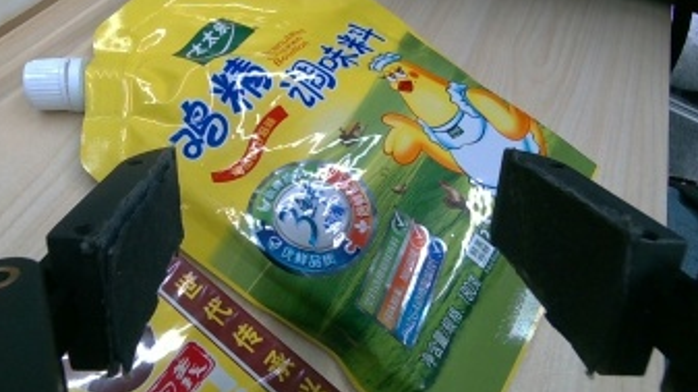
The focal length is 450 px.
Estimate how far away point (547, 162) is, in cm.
9.1
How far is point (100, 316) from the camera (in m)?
0.064
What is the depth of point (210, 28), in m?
0.197
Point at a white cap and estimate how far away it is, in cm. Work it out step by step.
Position in the image: (50, 84)
Edge pixels: (23, 84), (83, 84)
Apparent size = 83 − 23 = 60 px
Real size ≈ 2.2 cm
Depth = focal length × real size / apparent size = 450 × 2.2 / 60 = 16.5 cm
